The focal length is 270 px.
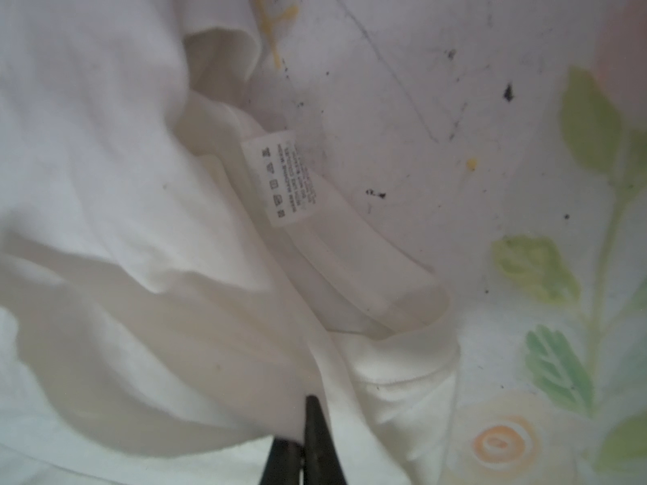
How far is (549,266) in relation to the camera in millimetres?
122

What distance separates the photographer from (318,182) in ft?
0.376

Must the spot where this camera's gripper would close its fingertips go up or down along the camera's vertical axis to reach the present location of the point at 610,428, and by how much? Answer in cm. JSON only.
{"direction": "down", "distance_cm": 2.6}

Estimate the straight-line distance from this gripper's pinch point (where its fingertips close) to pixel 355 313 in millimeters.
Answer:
46

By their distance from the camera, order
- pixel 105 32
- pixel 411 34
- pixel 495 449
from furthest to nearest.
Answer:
1. pixel 495 449
2. pixel 411 34
3. pixel 105 32

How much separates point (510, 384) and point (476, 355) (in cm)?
2.1

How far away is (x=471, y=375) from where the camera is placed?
0.423 ft

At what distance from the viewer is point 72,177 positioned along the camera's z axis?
0.257 ft

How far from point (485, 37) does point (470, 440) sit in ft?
0.536

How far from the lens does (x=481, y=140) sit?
11.4 cm

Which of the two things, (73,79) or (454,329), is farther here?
(454,329)

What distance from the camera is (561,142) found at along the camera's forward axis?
4.51 inches

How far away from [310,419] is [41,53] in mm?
126

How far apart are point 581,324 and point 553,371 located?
0.075 ft

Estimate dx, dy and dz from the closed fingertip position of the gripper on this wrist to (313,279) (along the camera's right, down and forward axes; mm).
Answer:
(4, -39, 28)

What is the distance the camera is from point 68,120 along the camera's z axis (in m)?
0.075

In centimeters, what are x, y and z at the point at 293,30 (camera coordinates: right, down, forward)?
(-1.2, -7.6, 10.8)

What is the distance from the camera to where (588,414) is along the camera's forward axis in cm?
13.2

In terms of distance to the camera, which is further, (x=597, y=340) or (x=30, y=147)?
(x=597, y=340)

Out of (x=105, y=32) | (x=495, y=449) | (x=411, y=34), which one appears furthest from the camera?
(x=495, y=449)

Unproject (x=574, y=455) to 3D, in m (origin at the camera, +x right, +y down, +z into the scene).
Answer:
(0.119, 0.095, 0.135)

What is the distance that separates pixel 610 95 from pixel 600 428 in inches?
5.32

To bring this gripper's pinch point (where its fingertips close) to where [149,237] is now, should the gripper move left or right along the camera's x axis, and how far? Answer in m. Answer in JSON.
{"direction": "left", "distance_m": 0.046}

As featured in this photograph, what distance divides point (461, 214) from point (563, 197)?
0.128 feet

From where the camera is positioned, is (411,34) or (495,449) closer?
(411,34)

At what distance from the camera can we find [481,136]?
0.114 m

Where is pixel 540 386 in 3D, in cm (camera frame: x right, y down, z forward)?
(9.9, 6.2, 13.0)
